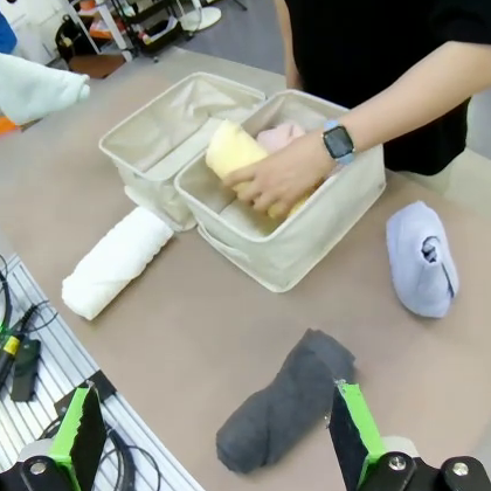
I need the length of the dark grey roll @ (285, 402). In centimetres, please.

21.0 centimetres.

